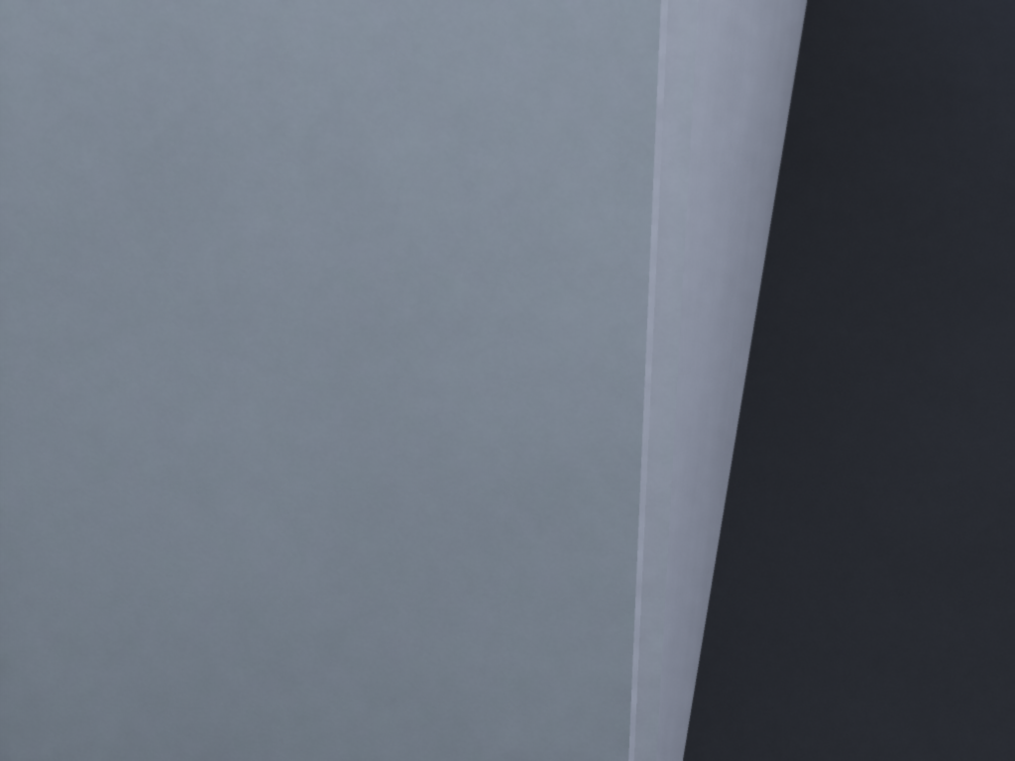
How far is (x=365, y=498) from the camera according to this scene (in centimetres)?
29.1

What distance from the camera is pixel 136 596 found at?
1.024 feet

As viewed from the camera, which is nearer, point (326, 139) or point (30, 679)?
point (326, 139)

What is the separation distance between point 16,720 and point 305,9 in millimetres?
145

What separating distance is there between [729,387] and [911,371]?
9.4 cm

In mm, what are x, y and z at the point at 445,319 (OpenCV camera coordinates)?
(-8, -8, 269)

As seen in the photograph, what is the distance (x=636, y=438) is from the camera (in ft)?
0.90

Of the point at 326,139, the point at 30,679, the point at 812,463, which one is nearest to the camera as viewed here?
the point at 326,139

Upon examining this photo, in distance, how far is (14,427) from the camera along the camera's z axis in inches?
11.64

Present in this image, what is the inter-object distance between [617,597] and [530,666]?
0.80 inches

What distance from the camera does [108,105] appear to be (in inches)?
10.19

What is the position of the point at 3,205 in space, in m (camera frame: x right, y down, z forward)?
(-0.066, -0.023, 0.272)

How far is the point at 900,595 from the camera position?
1.449ft

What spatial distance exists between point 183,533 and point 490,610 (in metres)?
0.05

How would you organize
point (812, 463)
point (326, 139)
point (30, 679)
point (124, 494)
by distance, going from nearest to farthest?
point (326, 139), point (124, 494), point (30, 679), point (812, 463)

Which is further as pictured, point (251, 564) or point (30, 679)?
point (30, 679)

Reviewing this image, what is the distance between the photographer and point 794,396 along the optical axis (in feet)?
1.62

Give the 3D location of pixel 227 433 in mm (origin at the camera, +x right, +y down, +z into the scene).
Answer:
(-39, 7, 289)

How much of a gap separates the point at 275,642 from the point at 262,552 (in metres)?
0.02

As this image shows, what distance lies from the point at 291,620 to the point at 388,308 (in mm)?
62

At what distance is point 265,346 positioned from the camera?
0.911 feet

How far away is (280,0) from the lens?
0.804ft
